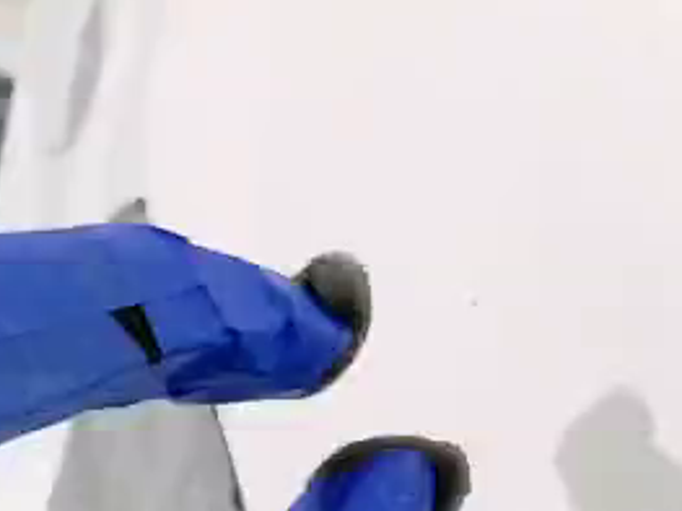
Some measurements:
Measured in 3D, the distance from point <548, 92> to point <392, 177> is 54 millimetres.
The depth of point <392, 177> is 242 millimetres.
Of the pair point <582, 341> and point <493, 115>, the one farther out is point <493, 115>.
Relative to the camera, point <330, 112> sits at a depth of 281 millimetres.
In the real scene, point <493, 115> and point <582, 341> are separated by 55 millimetres, point to point.
